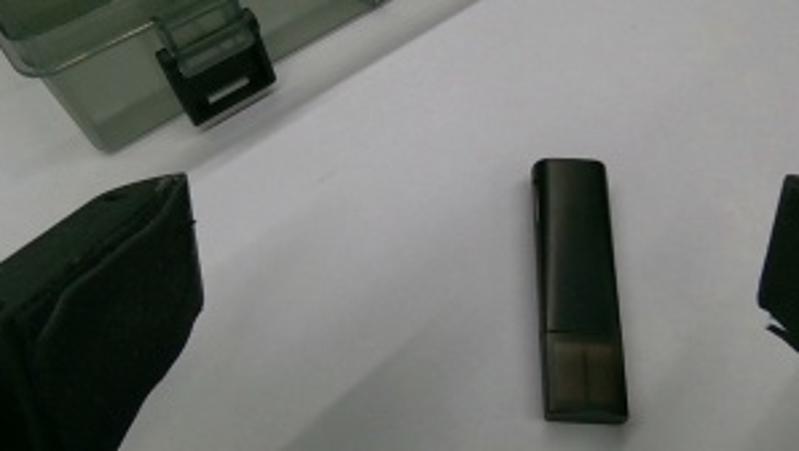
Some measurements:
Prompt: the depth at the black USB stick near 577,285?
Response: 12.4 cm

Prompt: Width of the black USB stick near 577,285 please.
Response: 1.6 cm

